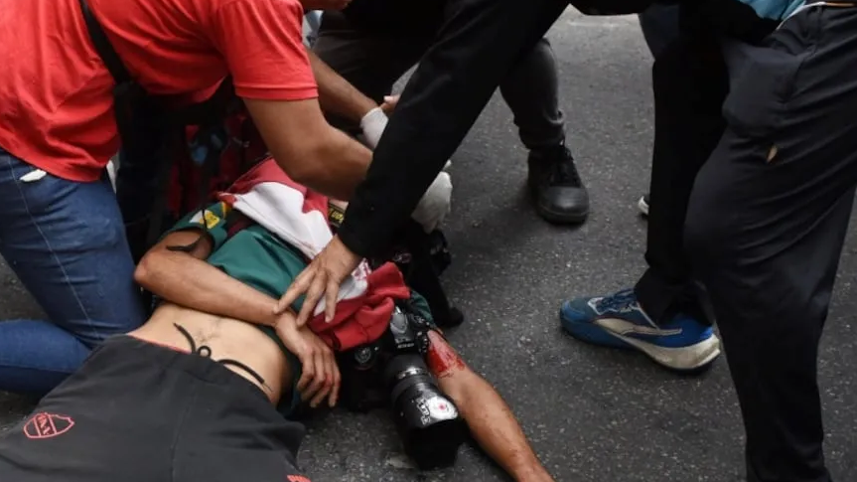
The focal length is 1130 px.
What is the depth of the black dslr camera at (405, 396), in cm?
230.7
